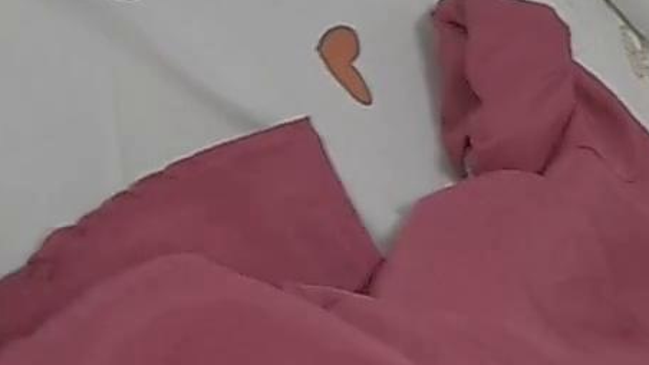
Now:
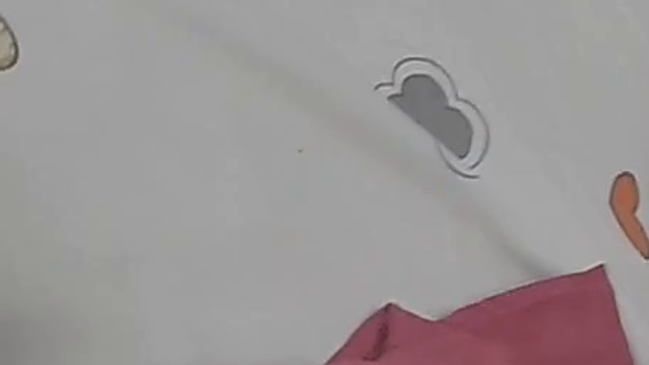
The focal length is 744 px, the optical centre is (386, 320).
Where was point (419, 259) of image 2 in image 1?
[74, 80]
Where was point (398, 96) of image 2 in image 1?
out of view
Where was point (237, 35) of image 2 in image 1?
out of view
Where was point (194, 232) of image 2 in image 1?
out of view
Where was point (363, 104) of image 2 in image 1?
out of view
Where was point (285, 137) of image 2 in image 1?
out of view
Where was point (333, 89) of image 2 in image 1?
out of view
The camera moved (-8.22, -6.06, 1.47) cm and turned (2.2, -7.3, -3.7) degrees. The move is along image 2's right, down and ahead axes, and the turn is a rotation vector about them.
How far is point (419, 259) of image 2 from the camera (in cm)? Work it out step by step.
Same point in image 1: (74, 80)
Lens distortion: too large to triangulate
Depth ≈ 22.7 cm
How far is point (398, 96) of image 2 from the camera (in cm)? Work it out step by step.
Same point in image 1: out of view, so can't triangulate
Depth ≈ 24.0 cm
